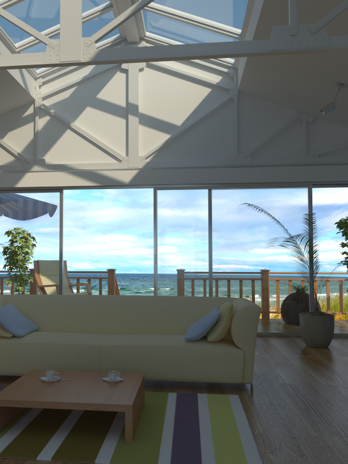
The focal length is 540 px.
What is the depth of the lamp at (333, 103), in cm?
581.4
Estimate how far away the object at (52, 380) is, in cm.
344.6
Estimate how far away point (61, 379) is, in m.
3.42
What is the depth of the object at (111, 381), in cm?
344.0
